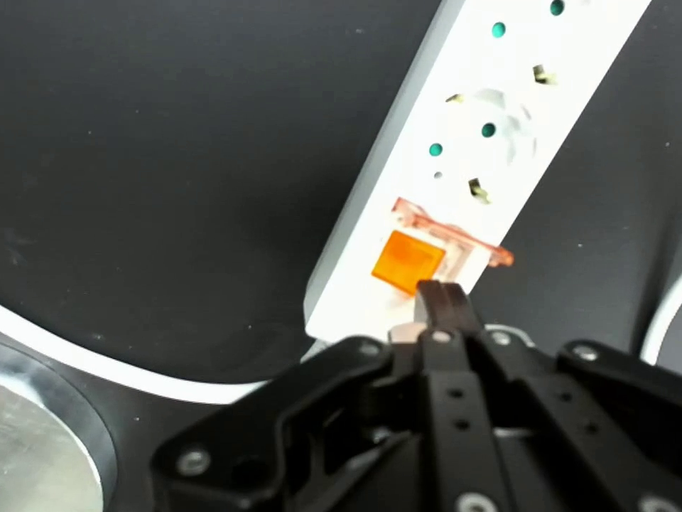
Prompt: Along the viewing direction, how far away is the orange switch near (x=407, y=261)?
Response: 7 inches

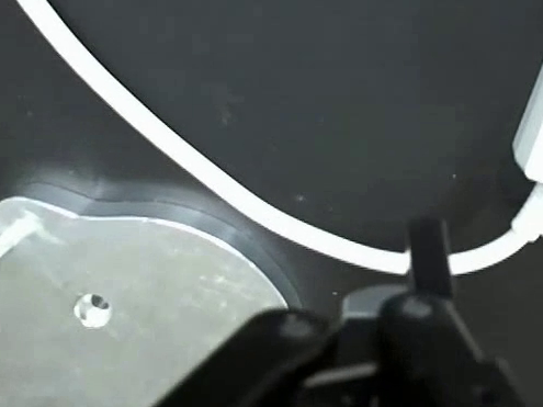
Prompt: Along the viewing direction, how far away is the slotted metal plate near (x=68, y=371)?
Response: 15 inches

